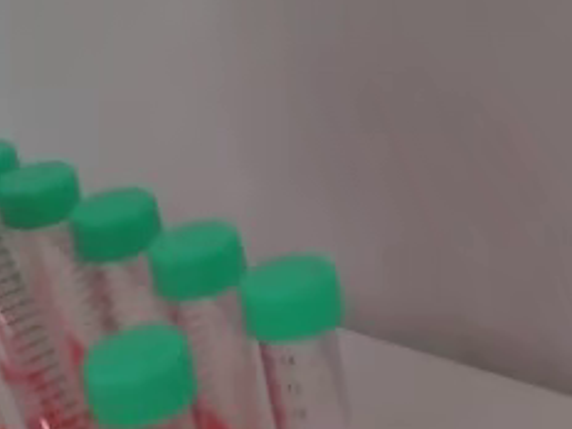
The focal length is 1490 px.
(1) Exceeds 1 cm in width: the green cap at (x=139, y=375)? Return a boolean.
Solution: true
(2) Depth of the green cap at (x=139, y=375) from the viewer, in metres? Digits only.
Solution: 0.322
